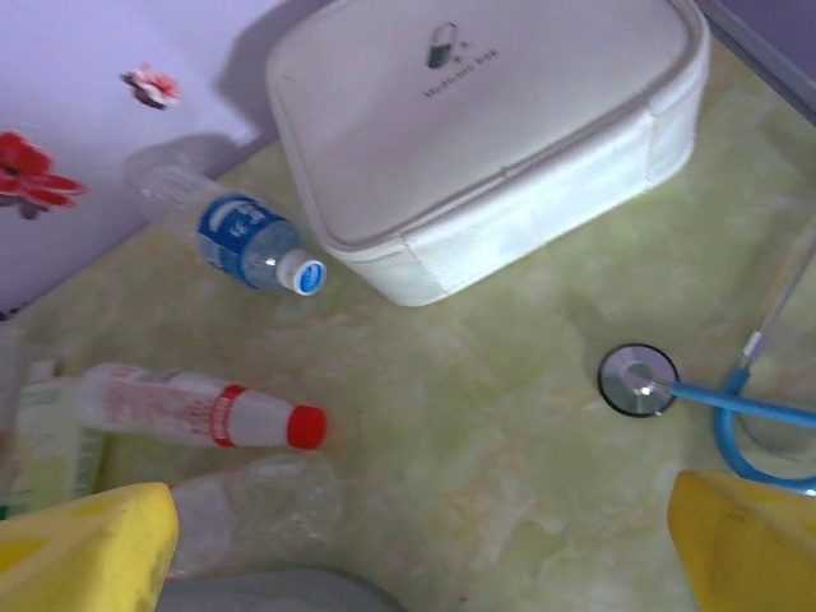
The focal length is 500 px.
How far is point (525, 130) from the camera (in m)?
0.285
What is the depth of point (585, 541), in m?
0.288
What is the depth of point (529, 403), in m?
0.325
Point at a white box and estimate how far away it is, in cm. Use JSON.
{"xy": [457, 133], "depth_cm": 30.1}
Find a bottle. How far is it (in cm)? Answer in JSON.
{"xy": [247, 241], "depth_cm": 38.0}
